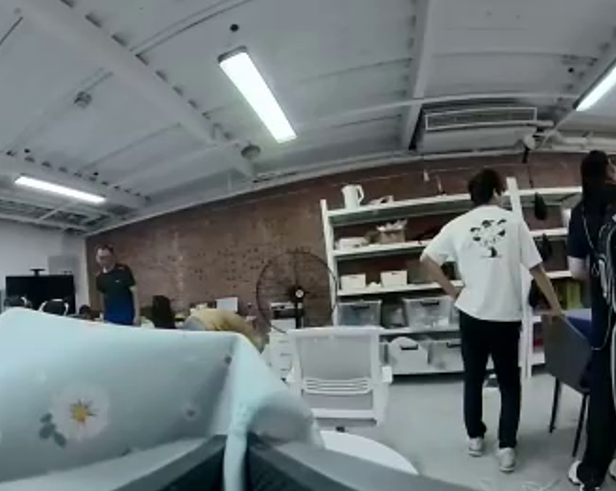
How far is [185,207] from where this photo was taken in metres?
4.248

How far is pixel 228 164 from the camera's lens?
3.870m

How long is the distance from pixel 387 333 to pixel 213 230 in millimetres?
2759

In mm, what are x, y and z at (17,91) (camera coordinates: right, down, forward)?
(-2189, -1417, 1490)

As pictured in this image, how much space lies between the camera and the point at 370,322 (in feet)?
9.399

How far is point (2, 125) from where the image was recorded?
1.698 m

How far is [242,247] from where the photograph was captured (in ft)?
13.051

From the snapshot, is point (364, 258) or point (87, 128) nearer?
point (87, 128)

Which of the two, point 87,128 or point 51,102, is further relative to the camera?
point 87,128

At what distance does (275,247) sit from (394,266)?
152.7 centimetres

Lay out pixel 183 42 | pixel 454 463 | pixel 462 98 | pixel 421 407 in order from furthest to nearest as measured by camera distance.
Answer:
1. pixel 462 98
2. pixel 421 407
3. pixel 183 42
4. pixel 454 463

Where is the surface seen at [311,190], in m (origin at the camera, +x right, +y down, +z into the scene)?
(0.059, -0.726, 3.902)

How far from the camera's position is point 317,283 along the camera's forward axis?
134.59 inches

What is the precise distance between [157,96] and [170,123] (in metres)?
0.706

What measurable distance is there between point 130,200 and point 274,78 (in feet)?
10.027

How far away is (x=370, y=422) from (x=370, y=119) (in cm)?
308.2

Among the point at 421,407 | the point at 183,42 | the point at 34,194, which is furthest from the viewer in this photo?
the point at 34,194

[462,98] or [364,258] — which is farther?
[364,258]

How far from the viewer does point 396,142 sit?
3.798 m

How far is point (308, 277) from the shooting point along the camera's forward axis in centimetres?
343.8

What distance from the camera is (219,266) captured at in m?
4.003

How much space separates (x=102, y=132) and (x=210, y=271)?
2356mm

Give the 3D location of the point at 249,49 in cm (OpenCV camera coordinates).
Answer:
(-37.1, -152.2, 203.2)
